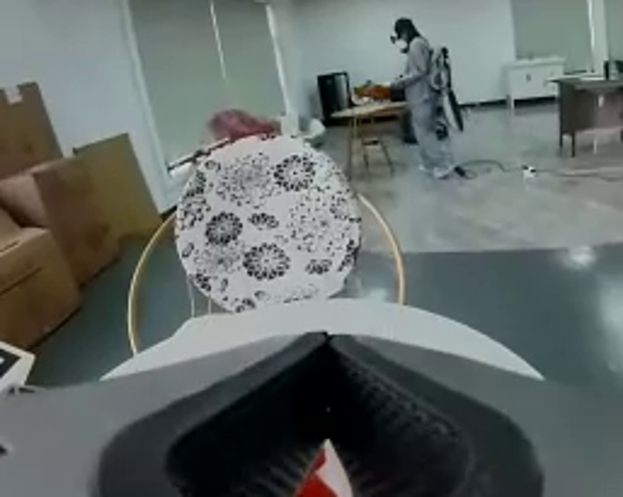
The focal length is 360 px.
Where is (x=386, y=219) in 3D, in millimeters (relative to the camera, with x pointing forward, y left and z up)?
(2657, -548, 201)

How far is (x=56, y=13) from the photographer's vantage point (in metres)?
2.189

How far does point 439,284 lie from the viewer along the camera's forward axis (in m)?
1.368

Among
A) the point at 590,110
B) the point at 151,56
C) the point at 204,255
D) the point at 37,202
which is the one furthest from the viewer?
the point at 151,56

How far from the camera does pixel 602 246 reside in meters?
1.259

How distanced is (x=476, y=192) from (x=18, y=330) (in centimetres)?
301.7

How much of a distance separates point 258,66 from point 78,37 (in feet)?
9.869

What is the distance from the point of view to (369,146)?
4.578 meters

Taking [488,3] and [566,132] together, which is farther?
[488,3]

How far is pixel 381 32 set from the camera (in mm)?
4843

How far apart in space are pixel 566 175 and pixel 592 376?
7.829 ft

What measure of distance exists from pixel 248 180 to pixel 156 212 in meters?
2.937

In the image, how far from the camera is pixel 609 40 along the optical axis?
3.772 metres

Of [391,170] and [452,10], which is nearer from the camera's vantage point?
[391,170]

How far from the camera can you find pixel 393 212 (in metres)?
2.748

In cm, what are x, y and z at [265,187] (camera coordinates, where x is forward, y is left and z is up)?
(77.4, 9.9, 12.6)

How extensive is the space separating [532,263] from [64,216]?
232.7 centimetres

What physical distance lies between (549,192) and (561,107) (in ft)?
4.163

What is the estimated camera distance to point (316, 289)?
2.510 feet

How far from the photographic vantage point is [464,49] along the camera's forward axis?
4.567 m

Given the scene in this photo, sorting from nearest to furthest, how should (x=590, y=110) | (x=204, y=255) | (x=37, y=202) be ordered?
(x=204, y=255) → (x=37, y=202) → (x=590, y=110)

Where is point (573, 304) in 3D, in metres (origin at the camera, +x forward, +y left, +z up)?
(1.066, -0.843, -0.221)

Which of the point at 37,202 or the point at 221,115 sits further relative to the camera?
the point at 221,115
